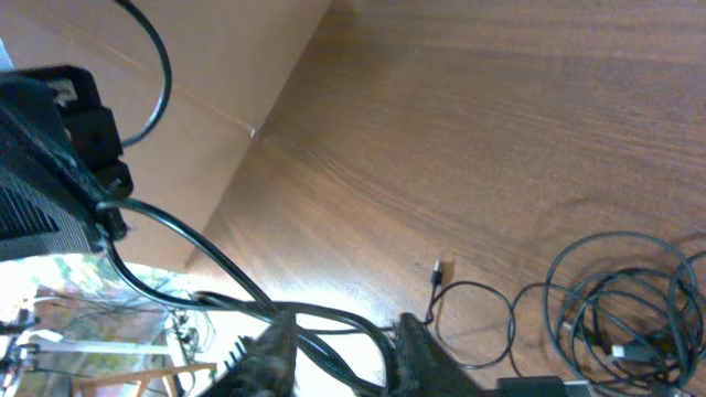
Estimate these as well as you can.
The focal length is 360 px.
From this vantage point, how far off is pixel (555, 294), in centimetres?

~34.9 centimetres

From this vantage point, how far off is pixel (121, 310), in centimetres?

~229.3 centimetres

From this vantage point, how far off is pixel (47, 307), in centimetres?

~196.2 centimetres

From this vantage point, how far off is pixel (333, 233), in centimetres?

~58.4 centimetres

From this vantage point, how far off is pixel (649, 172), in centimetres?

~33.3 centimetres

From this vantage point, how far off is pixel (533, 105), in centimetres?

~43.2 centimetres

